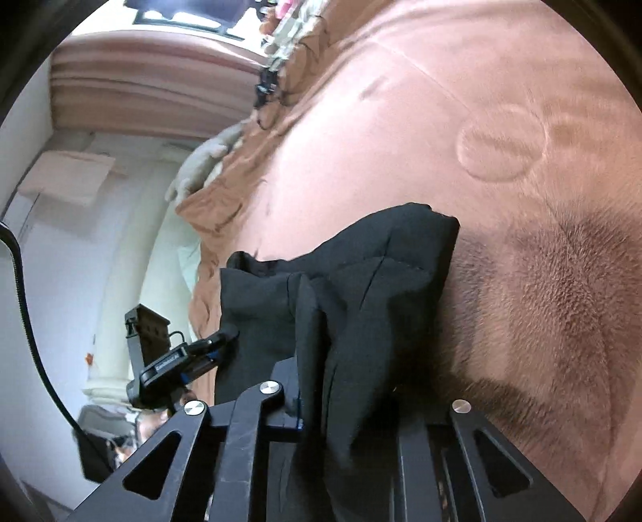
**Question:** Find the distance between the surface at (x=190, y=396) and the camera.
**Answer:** 26.5 cm

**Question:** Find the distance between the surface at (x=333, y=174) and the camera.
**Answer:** 23.9 cm

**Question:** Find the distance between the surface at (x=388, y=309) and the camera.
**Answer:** 8.1 cm

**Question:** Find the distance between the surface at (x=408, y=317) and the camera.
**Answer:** 8.0 cm

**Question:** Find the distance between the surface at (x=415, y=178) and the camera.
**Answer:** 13.5 cm

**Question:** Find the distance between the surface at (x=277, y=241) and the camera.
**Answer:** 34.7 cm

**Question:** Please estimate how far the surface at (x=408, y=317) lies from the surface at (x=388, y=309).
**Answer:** 0.8 cm

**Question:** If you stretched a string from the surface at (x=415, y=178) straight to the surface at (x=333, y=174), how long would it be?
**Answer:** 12.2 cm

